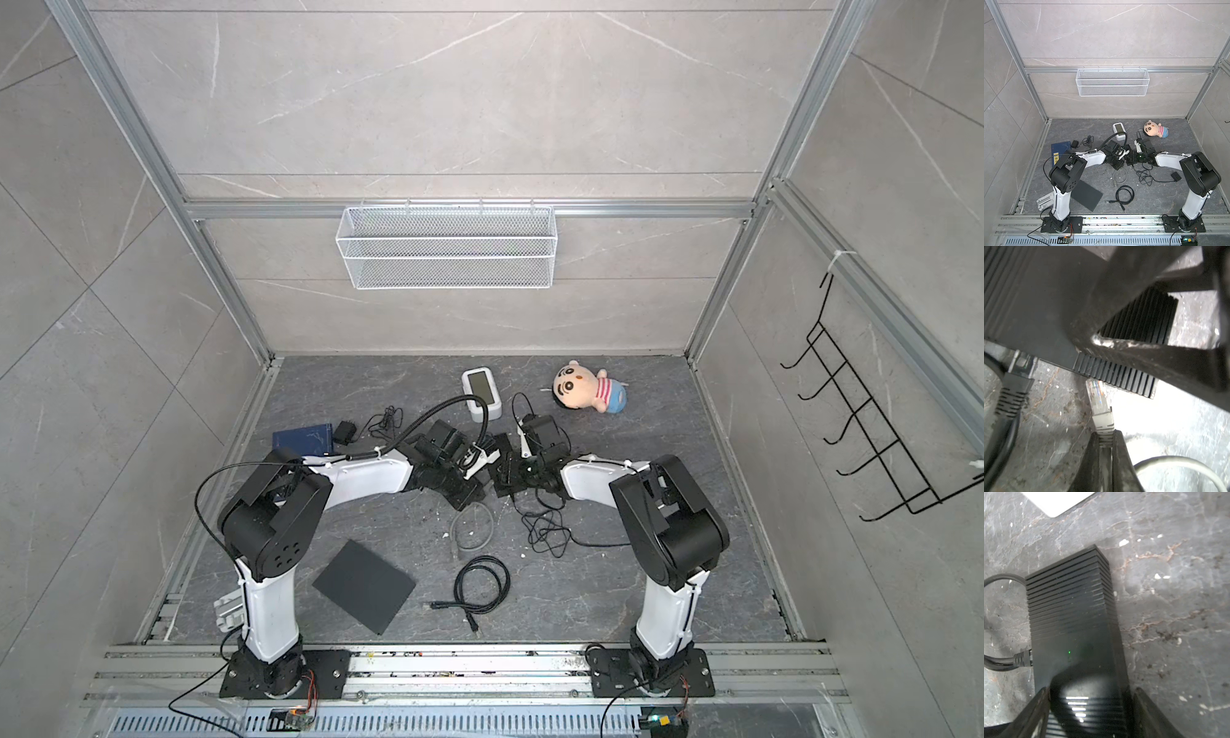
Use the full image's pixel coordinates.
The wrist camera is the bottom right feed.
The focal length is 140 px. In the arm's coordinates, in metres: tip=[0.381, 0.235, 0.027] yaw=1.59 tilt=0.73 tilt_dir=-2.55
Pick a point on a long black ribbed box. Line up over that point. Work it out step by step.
Long black ribbed box: pixel (1071, 611)
Where the gripper would land: (1090, 693)
Gap right in the picture: about -0.009 m
Gap up in the picture: about 0.052 m
Picture right, in the arm's axes = (cos(yaw), sin(yaw)) = (cos(1.59), sin(1.59)) = (-0.019, 1.000)
Picture up, in the arm's axes = (-sin(yaw), cos(yaw)) = (-1.000, -0.019)
Move = gap right * picture right + gap up * picture up = -0.009 * (-0.019, 1.000) + 0.052 * (-1.000, -0.019) = (-0.052, -0.010) m
Goal = tip + move = (0.381, 0.235) + (-0.052, -0.010) = (0.329, 0.225) m
Length of the move = sqrt((-0.052)^2 + (-0.010)^2) = 0.053 m
Lined up to begin with (within 0.02 m)? 0.053 >= 0.02, so no
